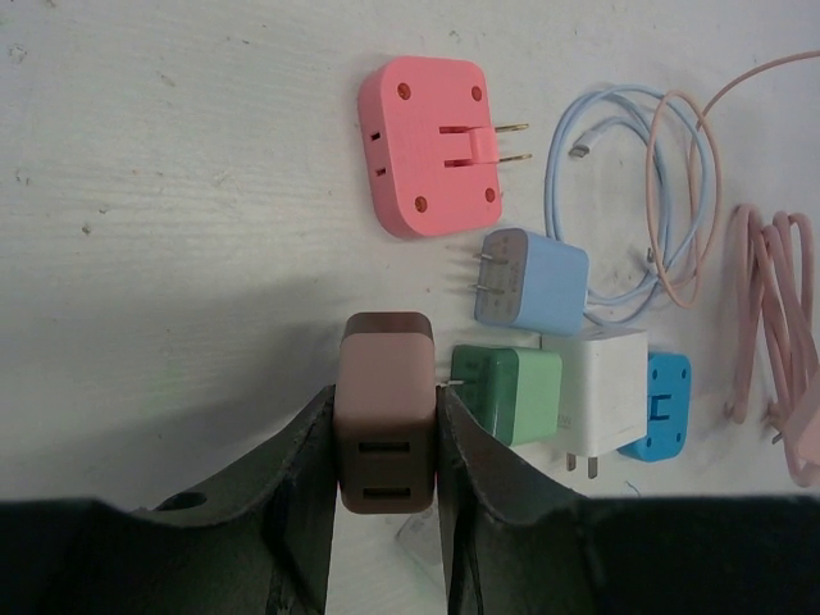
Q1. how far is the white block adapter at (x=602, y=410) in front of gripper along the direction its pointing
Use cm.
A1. I'd say 3.9 cm.

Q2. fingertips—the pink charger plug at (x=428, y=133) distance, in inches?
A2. I'd put it at 3.8 in.

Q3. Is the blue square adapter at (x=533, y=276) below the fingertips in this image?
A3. No.

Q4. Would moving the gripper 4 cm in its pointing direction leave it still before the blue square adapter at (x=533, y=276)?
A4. Yes.

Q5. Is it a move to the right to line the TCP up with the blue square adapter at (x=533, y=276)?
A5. Yes.

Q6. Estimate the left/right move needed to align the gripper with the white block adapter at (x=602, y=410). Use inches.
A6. Probably 3.7 in right.

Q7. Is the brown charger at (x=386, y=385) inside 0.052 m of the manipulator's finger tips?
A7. Yes.

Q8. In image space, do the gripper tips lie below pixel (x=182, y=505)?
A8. No.

